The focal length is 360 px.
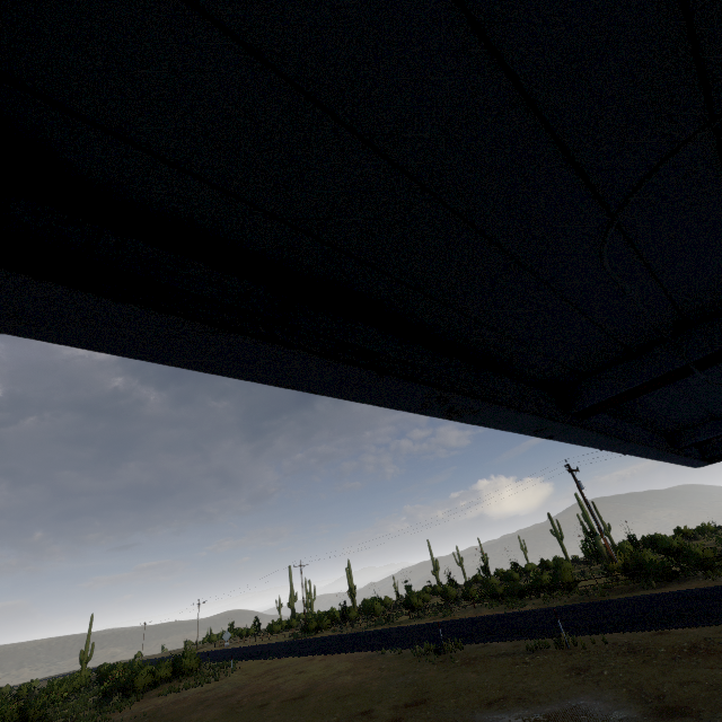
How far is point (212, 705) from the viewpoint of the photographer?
1848 centimetres

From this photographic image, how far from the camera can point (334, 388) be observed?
1457 mm

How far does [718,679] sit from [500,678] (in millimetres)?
5873

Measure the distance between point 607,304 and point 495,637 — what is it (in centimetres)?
2088

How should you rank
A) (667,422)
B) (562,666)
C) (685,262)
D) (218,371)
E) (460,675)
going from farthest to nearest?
(460,675) → (562,666) → (667,422) → (685,262) → (218,371)

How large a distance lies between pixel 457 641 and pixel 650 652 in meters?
10.2

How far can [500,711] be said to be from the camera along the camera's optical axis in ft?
30.7

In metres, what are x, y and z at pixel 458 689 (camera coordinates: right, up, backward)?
(3.15, -10.61, -11.65)

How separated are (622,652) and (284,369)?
15850 millimetres

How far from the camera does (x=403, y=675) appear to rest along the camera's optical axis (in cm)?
1505

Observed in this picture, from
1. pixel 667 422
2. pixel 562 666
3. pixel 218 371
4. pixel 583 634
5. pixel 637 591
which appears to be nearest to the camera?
pixel 218 371

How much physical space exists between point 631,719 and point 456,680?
6.63m

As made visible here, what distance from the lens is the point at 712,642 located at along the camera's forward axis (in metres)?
10.2

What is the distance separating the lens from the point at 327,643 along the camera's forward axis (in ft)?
100.0

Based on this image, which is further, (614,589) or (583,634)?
(614,589)

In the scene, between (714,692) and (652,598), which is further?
(652,598)

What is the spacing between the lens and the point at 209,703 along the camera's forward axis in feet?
62.9

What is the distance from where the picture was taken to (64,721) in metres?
24.8

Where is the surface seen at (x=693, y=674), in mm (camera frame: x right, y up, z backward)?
(7959, -7500, -8648)

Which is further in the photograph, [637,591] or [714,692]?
[637,591]

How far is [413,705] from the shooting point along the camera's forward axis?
1137 cm

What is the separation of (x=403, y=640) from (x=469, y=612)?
900 centimetres

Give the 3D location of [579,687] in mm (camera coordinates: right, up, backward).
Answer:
(5763, -8623, -9531)
